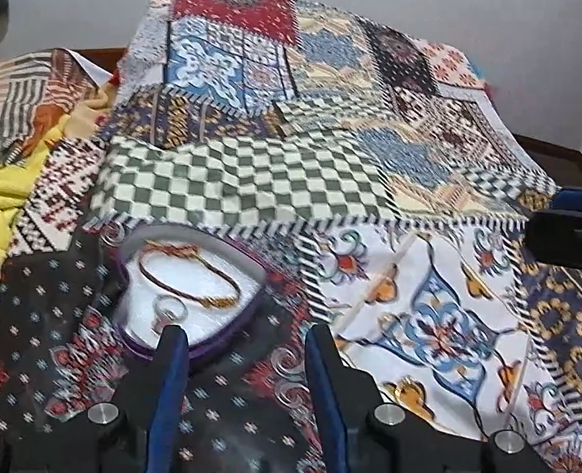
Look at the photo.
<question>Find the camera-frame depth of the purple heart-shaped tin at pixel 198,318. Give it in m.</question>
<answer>Roughly 0.236 m.</answer>
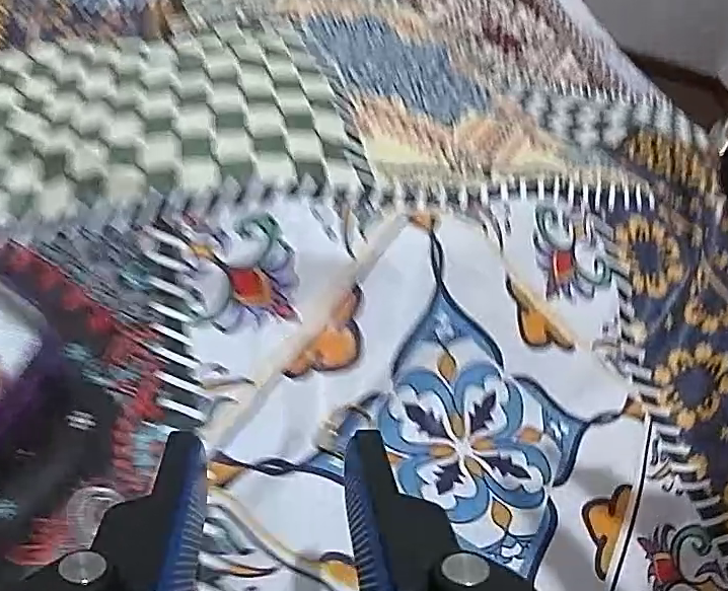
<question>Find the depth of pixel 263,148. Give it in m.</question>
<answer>Roughly 0.242 m.</answer>
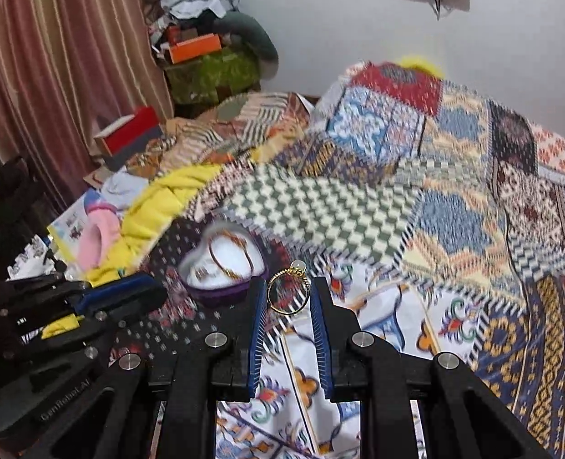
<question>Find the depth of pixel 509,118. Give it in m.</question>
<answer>Roughly 0.514 m.</answer>
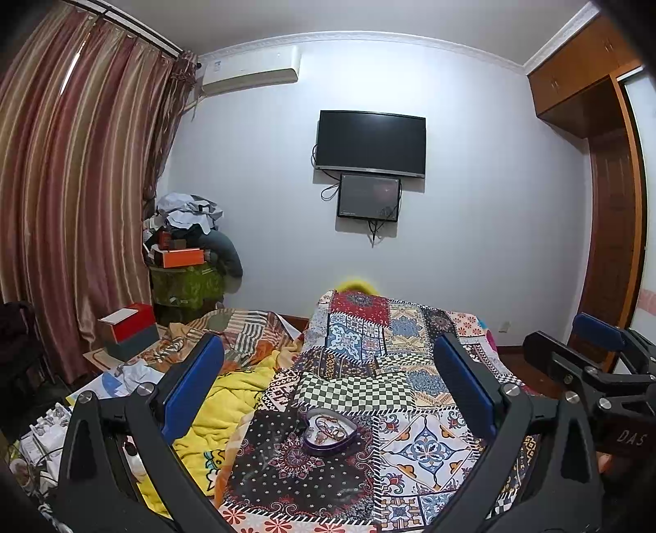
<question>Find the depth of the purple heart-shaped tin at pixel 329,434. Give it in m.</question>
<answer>Roughly 0.371 m.</answer>
